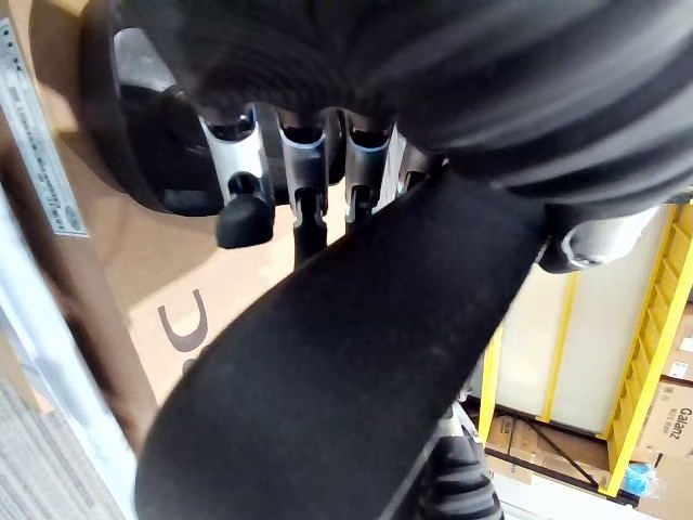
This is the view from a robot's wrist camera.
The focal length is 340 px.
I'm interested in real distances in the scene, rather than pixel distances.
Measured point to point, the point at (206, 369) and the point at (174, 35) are 6.9 cm apart.
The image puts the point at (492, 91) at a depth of 5.4 cm.
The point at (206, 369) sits 7.0 cm from the camera.
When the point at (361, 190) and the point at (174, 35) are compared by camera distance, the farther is the point at (361, 190).
